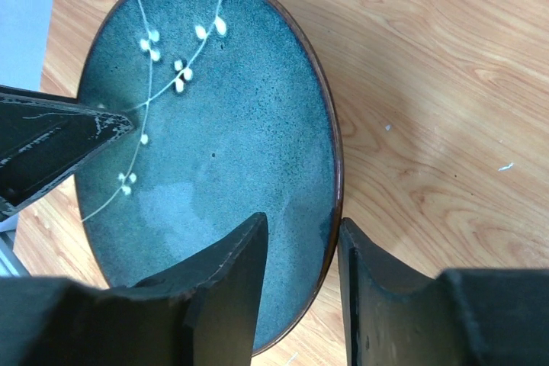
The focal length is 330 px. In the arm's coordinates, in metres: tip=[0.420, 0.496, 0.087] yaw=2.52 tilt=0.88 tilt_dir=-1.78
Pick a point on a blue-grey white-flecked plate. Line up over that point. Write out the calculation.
Blue-grey white-flecked plate: at (239, 155)
Going straight down, the gripper lands at: (300, 220)
Offset right in the picture ~ -0.037 m
Offset up in the picture ~ 0.029 m
Picture right, in the arm's axes = (cos(yaw), sin(yaw)) = (cos(2.52), sin(2.52)) = (-0.813, 0.582)
Picture up, in the arm's axes = (-sin(yaw), cos(yaw)) = (-0.582, -0.813)
Move = offset right * picture right + offset up * picture up = -0.037 * (-0.813, 0.582) + 0.029 * (-0.582, -0.813) = (0.013, -0.045) m
Target = tip + move = (0.420, 0.496) + (0.013, -0.045) = (0.433, 0.451) m
Distance to move = sqrt(0.013**2 + (-0.045)**2) = 0.047 m
Lined up already (within 0.02 m)? 0.047 >= 0.02, so no
